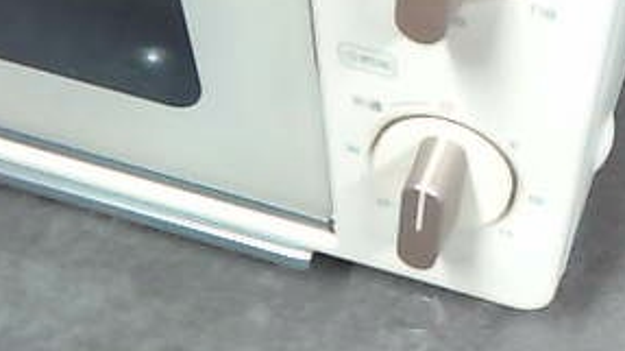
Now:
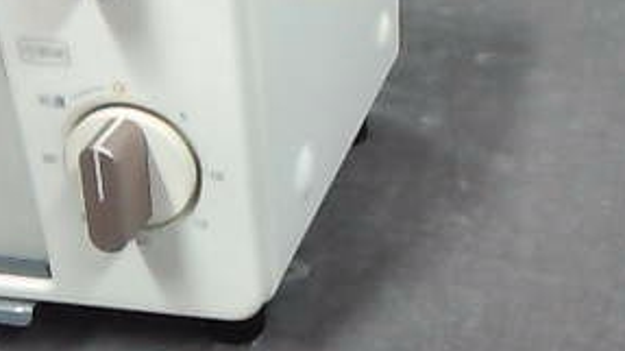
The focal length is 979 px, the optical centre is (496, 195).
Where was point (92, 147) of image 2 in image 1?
[418, 185]
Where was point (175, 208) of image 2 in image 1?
[483, 219]
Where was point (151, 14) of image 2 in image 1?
[502, 49]
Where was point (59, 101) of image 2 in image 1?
[376, 105]
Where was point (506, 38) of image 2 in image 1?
out of view
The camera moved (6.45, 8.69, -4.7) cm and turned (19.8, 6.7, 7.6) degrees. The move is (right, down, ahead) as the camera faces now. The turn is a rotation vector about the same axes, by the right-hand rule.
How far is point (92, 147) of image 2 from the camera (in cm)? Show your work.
In image 1: (418, 185)
Lens distortion: small
With the camera's turn undone = (418, 185) rotated by (-19.8, -6.7, -7.6) degrees = (315, 558)
Shift in y = 558 - 147 = 411 px
Pixels from centre = 558 - 195 = 363 px
Depth = (focal length * move down - pixels from centre * move ahead) / shift = (979 * 8.69 - 363 * (-4.7)) / 411 = (8507.51 - (-1706.1)) / 411 = 10213.61 / 411 = 24.9 cm
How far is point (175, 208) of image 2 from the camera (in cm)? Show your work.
In image 1: (483, 219)
Lens distortion: small
With the camera's turn undone = (483, 219) rotated by (-19.8, -6.7, -7.6) degrees = (389, 586)
Shift in y = 586 - 208 = 378 px
Pixels from centre = 586 - 195 = 391 px
Depth = (focal length * move down - pixels from centre * move ahead) / shift = (979 * 8.69 - 391 * (-4.7)) / 378 = (8507.51 - (-1837.7)) / 378 = 10345.21 / 378 = 27.4 cm
